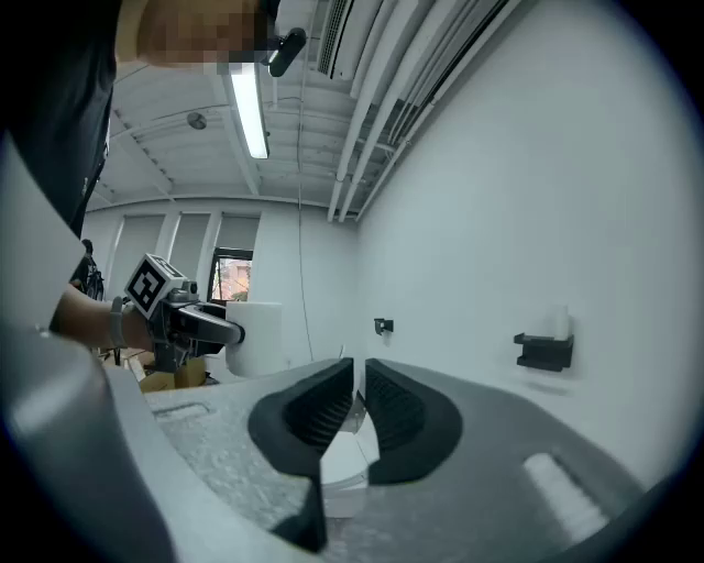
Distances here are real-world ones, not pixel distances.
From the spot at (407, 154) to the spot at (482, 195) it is 1.02 m.
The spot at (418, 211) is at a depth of 1.12 m.
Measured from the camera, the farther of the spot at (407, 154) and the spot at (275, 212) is the spot at (275, 212).
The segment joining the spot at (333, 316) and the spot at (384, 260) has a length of 1.14 m.
